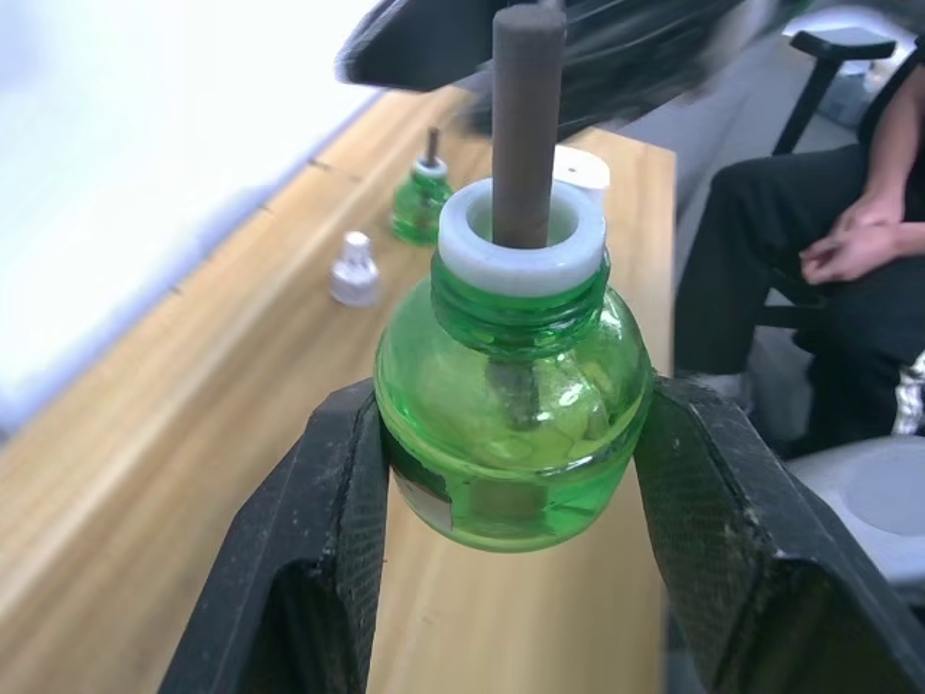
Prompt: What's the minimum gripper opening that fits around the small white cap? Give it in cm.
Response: 2.7 cm

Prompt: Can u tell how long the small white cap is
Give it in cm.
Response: 4.2 cm

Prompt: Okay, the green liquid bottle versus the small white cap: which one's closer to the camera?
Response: The green liquid bottle

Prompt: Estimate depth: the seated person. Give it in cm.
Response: 87.9 cm

